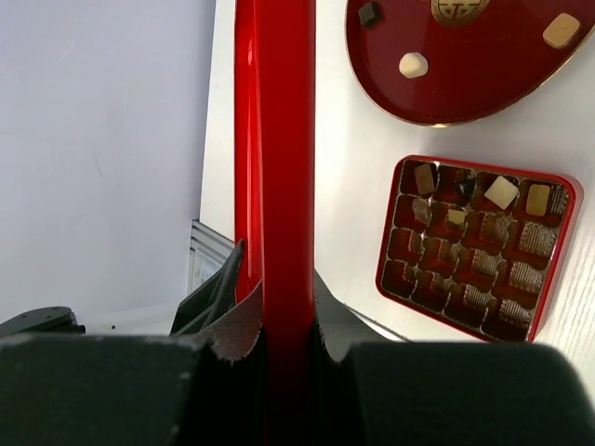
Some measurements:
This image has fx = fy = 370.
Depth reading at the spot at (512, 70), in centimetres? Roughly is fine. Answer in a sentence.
The spot at (512, 70) sits 39 centimetres from the camera.

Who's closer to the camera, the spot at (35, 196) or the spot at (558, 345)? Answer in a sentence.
Of the spot at (35, 196) and the spot at (558, 345), nearest the camera position is the spot at (558, 345).

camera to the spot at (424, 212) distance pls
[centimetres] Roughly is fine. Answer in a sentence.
The camera is separated from the spot at (424, 212) by 45 centimetres.

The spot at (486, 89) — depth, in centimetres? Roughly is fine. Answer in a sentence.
By my estimate, the spot at (486, 89) is 41 centimetres from the camera.

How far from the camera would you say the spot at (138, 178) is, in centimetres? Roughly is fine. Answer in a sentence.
The z-distance from the camera to the spot at (138, 178) is 78 centimetres.

